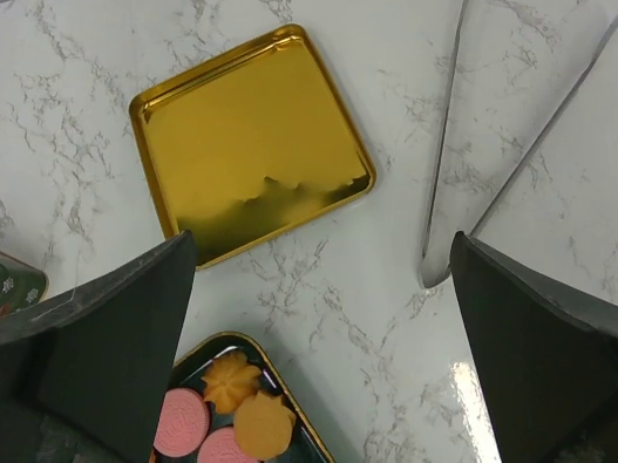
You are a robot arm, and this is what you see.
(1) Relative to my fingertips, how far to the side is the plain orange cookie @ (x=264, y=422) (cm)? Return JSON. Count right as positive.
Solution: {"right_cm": -4.0}
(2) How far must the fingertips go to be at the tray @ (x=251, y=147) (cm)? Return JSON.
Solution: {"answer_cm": 25.7}
